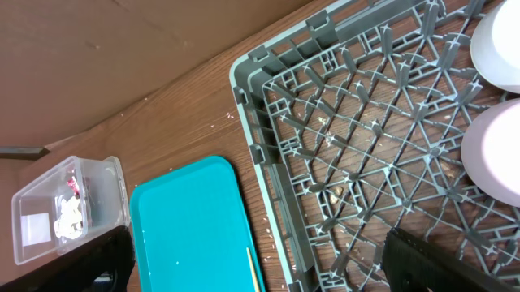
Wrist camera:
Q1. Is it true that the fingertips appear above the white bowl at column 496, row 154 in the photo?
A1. No.

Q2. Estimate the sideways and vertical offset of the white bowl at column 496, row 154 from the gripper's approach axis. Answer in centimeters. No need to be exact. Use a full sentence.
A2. To line the gripper up with the white bowl at column 496, row 154 in its own frame, it should move 23 cm right and 4 cm down.

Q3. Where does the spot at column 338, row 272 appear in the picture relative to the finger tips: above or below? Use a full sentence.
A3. The spot at column 338, row 272 appears below the finger tips in the picture.

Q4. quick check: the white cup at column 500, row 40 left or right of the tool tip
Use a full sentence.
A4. In the photo, the white cup at column 500, row 40 is found to the right of the gripper.

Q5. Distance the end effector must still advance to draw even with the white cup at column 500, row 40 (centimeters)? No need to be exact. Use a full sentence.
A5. To be level with the white cup at column 500, row 40, the gripper must still advance 22 cm.

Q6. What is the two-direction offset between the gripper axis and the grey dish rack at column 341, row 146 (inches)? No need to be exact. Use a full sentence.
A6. In the gripper frame, pointing the fingers straight at the grey dish rack at column 341, row 146 calls for a shift of 5 in right and 4 in down.

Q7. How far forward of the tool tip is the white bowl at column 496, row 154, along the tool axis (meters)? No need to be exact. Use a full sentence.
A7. The forward distance from the fingertips along the gripper's pointing direction to the white bowl at column 496, row 154 is 0.16 m.

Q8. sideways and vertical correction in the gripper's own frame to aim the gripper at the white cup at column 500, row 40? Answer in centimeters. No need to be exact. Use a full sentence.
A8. To line the gripper up with the white cup at column 500, row 40 in its own frame, it should move 25 cm right and 6 cm up.

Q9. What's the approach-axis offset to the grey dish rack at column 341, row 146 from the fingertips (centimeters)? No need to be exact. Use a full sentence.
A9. In the pointing direction, the distance still to close between the jaws and the grey dish rack at column 341, row 146 is 30 cm.

